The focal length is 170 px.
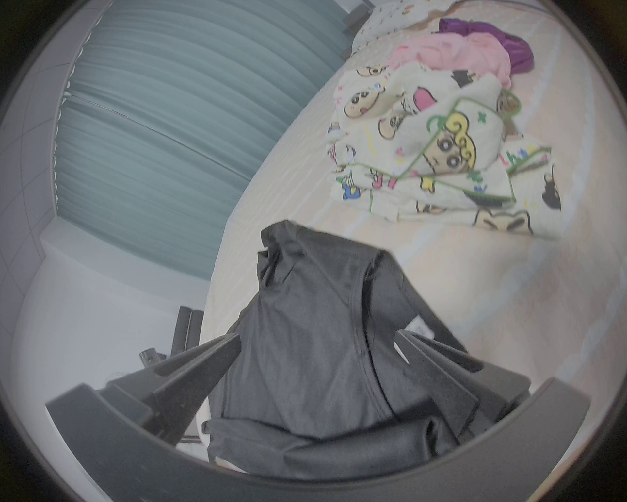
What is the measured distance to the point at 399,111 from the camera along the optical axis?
11.5cm

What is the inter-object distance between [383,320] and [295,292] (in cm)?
13.6

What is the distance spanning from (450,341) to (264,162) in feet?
3.972

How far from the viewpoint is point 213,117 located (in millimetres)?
1005

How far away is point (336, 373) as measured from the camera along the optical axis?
5.62 inches

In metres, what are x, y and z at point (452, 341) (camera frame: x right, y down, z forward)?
(0.096, 0.062, 0.088)

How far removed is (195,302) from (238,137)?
80.01 inches

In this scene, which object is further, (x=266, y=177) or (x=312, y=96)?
(x=312, y=96)

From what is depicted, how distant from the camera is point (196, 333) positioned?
165.7 centimetres

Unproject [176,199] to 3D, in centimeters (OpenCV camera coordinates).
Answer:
(-138.9, -52.3, 138.7)

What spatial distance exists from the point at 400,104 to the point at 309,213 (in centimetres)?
21.8

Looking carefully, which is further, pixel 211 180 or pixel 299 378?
pixel 211 180

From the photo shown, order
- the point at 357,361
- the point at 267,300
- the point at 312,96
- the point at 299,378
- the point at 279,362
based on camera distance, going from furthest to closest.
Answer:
the point at 312,96 > the point at 267,300 > the point at 279,362 > the point at 299,378 > the point at 357,361

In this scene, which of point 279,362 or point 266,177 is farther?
point 266,177

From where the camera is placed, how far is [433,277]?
11.8 centimetres

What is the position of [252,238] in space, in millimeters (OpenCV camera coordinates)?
(-190, -42, 514)

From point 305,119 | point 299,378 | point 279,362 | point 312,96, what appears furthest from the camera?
point 312,96

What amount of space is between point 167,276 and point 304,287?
8.310 feet

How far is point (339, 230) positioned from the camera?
22.5 cm

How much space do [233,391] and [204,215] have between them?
70.56 inches

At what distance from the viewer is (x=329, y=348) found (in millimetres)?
162

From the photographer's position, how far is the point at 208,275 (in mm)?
2184

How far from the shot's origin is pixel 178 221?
60.59 inches
